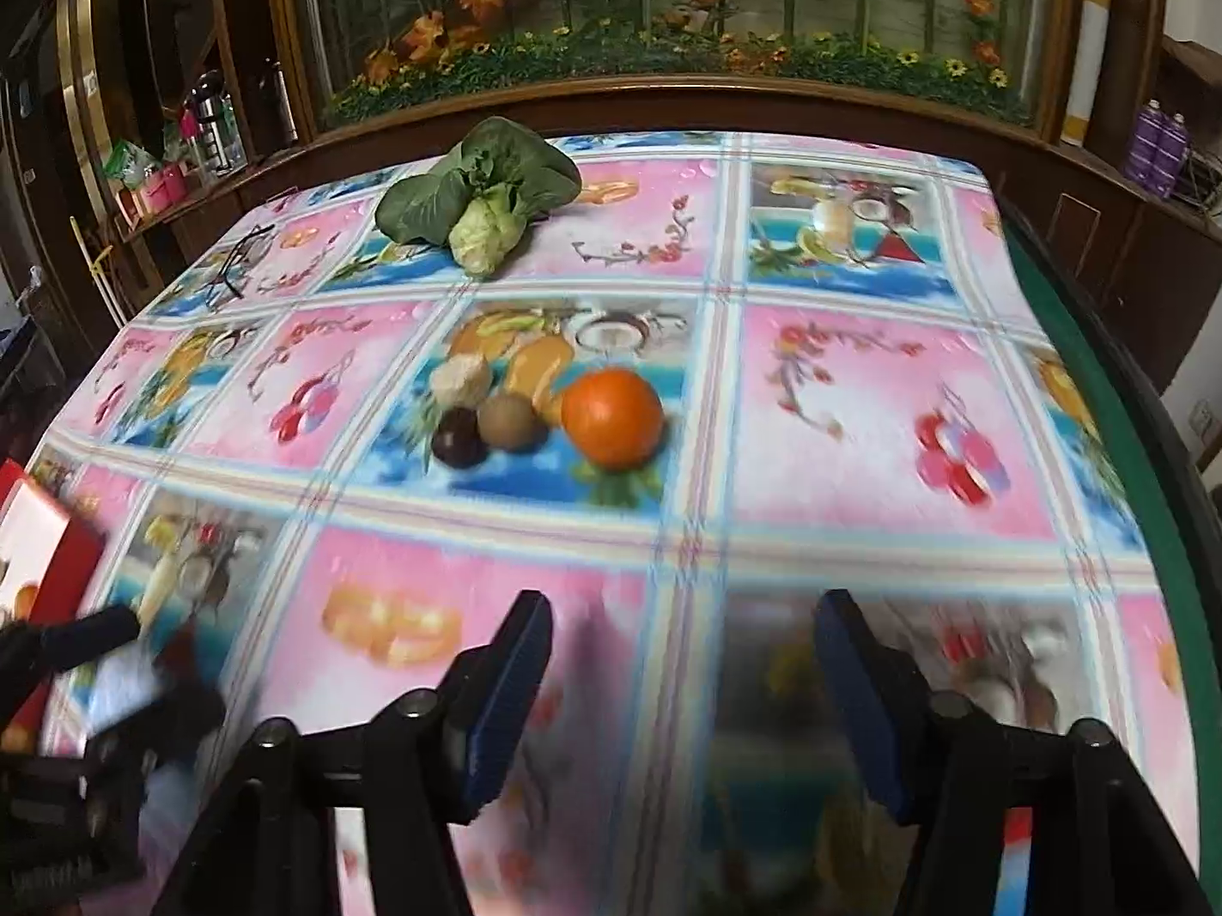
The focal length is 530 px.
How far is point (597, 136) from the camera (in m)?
0.332
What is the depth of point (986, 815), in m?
0.049
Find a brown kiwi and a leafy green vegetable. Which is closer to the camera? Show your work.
Brown kiwi: pixel (512, 420), depth: about 16.5 cm
Leafy green vegetable: pixel (482, 195), depth: about 24.5 cm
Compare the depths: 16.5 < 24.5
Closer to the camera: brown kiwi
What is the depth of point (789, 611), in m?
0.138
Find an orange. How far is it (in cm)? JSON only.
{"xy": [612, 418], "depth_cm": 15.3}
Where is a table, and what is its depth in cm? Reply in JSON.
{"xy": [1117, 435], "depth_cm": 18.1}
